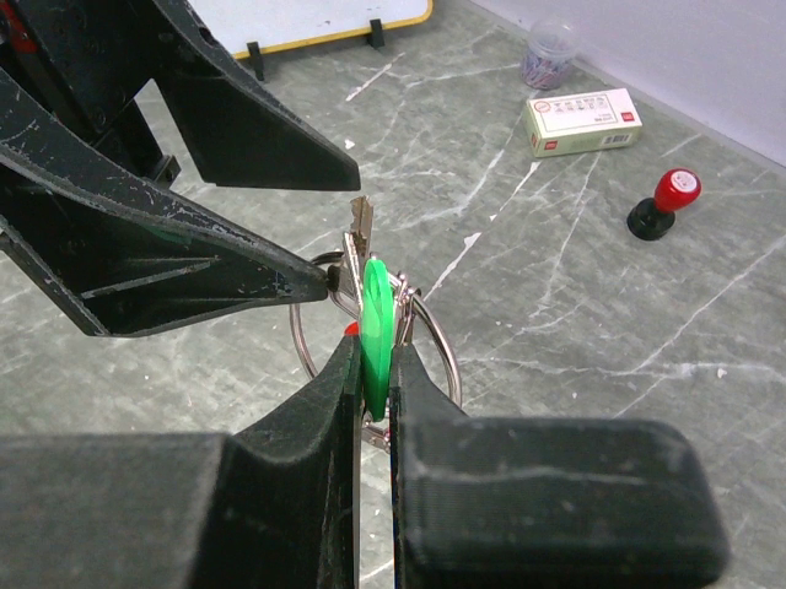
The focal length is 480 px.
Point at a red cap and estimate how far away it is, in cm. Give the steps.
Pixel: (678, 189)
Endpoints: (667, 172), (684, 206)
Apparent size = √((684 - 667)² + (206 - 172)²) = 38 px
Real size ≈ 3.5 cm
Depth = focal length · real size / apparent size = 480 · 3.5 / 38 = 44.2 cm
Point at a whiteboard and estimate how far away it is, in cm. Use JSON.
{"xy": [279, 25], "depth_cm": 55.6}
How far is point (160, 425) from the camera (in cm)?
41.5
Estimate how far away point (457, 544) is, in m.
0.034
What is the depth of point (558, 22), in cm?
54.3
